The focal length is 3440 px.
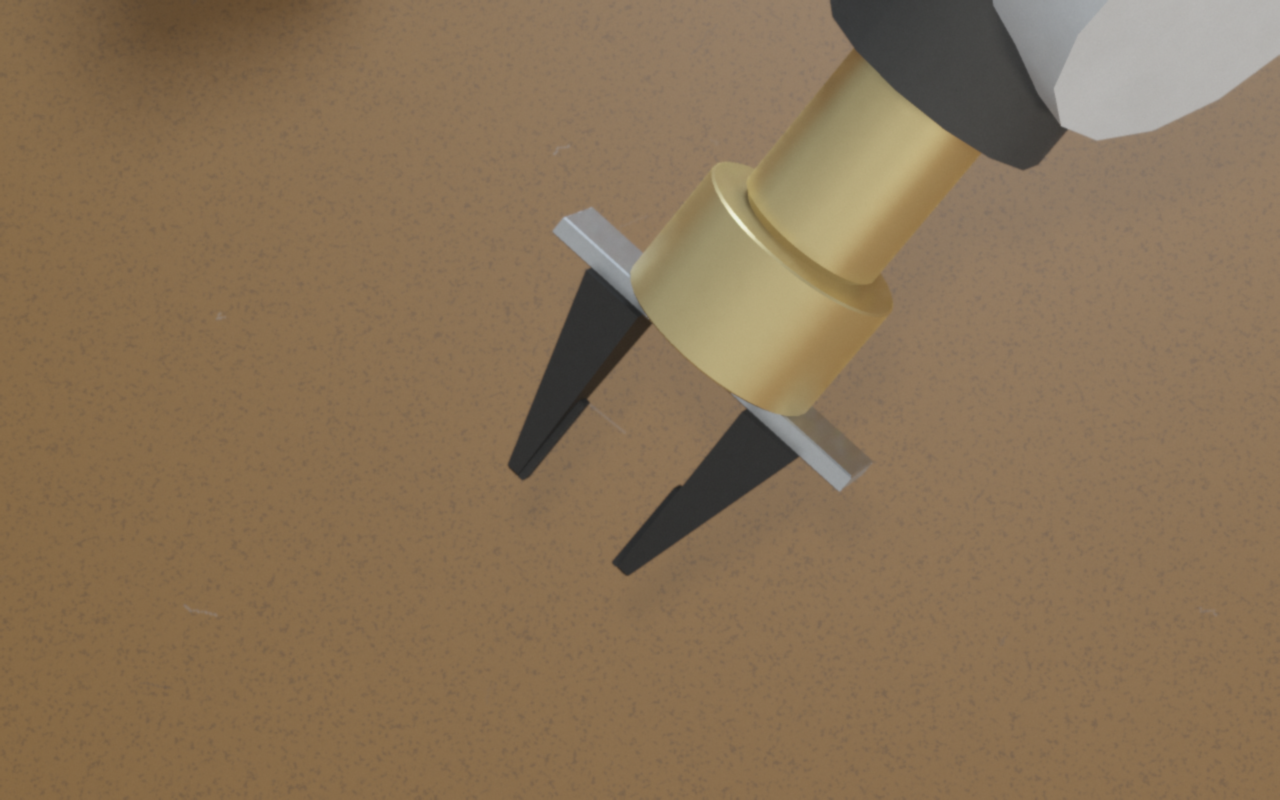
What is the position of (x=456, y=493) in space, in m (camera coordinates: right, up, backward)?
(-0.062, -0.032, -1.159)

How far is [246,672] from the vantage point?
1128 mm

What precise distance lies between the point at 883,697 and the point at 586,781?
0.331ft

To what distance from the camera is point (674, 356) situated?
1183mm

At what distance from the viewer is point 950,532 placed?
114.9cm

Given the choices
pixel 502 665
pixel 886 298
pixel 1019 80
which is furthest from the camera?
pixel 502 665

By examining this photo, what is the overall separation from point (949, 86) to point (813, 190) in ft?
0.166

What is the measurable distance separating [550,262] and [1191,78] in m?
0.360

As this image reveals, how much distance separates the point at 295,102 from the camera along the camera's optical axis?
4.052ft

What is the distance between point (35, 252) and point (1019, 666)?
0.373m

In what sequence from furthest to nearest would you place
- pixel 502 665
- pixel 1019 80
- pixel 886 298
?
pixel 502 665
pixel 886 298
pixel 1019 80

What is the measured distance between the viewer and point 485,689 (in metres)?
1.124

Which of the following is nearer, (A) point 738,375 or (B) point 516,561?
(A) point 738,375

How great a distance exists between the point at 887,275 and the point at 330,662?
0.238 meters

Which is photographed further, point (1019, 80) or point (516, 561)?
point (516, 561)

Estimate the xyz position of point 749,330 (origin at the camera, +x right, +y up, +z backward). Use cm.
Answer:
(2.9, 1.8, -90.8)

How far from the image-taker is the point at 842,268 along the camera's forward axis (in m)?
0.911

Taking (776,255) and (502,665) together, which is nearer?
(776,255)

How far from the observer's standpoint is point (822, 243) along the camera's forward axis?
90.7 centimetres

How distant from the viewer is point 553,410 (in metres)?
0.955

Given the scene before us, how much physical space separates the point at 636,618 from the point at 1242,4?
0.352 meters

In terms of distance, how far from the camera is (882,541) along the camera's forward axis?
1.148 metres

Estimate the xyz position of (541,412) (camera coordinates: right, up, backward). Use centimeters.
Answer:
(-2.7, -0.3, -95.7)
